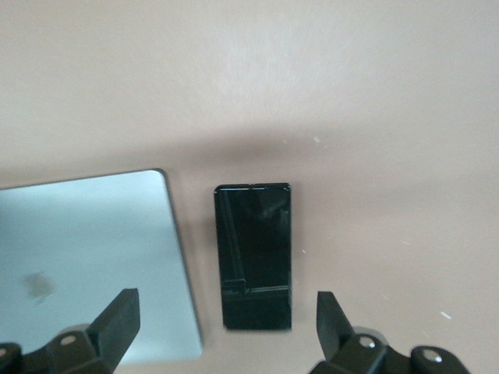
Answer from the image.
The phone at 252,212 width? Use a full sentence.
The phone at 252,212 is approximately 2.7 inches in width.
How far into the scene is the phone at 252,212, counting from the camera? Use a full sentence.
The phone at 252,212 has a depth from the camera of 11.0 inches.
